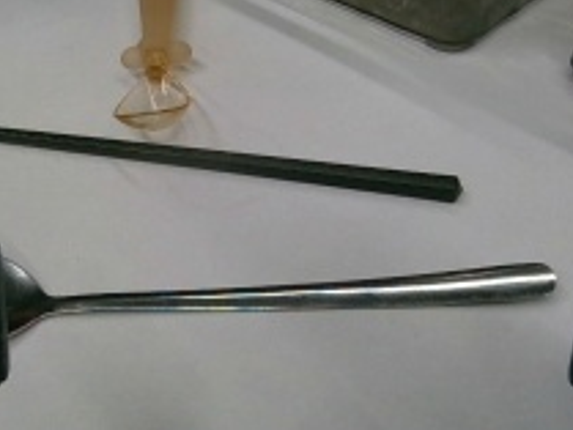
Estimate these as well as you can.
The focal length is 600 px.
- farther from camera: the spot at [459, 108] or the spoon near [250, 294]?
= spot at [459, 108]
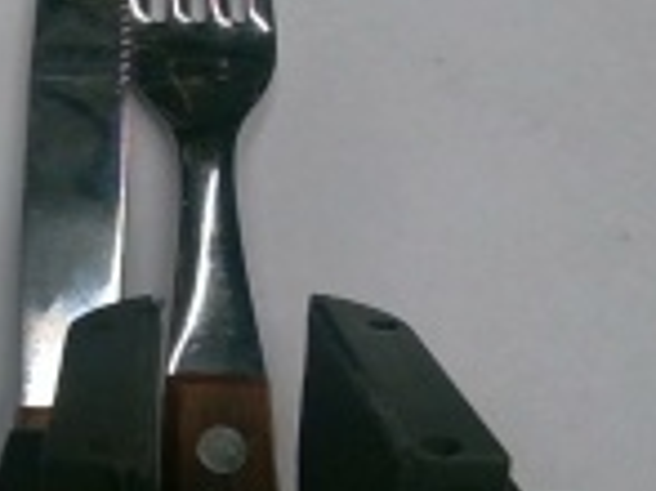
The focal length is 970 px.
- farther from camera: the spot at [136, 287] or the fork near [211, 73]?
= fork near [211, 73]
